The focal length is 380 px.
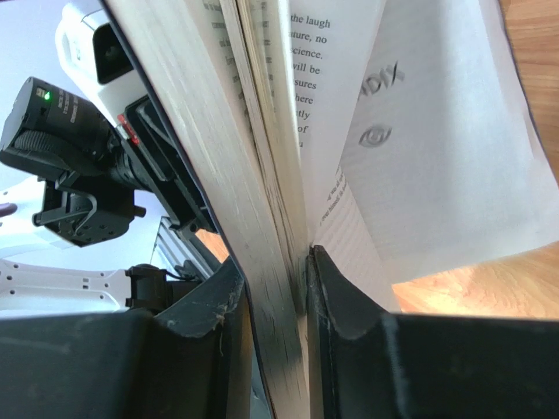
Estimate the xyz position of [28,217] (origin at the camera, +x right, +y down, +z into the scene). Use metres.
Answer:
(-0.229, 0.007, 0.341)

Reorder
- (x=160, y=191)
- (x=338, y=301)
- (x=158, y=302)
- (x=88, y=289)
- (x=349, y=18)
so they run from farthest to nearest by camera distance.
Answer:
(x=158, y=302) > (x=88, y=289) > (x=160, y=191) > (x=349, y=18) > (x=338, y=301)

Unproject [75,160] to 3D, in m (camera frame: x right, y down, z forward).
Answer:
(-0.150, -0.036, 0.276)

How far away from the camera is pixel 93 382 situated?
33 millimetres

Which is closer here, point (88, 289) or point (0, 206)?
point (0, 206)

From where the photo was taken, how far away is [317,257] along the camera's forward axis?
124 millimetres

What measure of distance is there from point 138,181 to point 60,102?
0.075 metres

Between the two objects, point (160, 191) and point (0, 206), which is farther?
point (0, 206)

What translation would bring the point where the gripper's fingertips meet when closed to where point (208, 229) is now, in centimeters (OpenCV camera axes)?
(-5.1, -0.2, 11.9)

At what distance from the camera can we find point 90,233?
0.345 metres

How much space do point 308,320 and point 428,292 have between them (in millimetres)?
252

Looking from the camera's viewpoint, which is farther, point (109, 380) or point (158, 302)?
point (158, 302)

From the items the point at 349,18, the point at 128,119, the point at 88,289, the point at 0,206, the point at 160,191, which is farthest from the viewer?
the point at 88,289

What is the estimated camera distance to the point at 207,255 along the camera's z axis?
28.04 inches

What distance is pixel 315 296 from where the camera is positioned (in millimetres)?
99

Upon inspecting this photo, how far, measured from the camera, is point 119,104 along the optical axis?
22.7 cm

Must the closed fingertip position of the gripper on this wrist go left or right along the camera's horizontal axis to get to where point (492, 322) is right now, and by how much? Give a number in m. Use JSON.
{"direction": "right", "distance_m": 0.018}

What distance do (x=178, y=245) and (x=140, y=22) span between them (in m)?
0.779

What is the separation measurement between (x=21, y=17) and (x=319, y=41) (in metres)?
0.741

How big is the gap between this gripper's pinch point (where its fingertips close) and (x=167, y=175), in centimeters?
12.0

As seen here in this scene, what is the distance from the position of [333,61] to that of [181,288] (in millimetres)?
589

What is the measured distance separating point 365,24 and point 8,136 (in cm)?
24.4

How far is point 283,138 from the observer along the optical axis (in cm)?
12.2

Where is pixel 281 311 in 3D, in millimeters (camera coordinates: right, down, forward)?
(1, 32, 118)

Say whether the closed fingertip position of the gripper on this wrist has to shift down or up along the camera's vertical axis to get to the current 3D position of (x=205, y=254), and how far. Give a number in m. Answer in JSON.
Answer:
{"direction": "down", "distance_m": 0.069}

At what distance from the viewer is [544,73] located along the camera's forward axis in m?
0.280

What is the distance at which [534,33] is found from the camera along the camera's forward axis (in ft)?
0.951
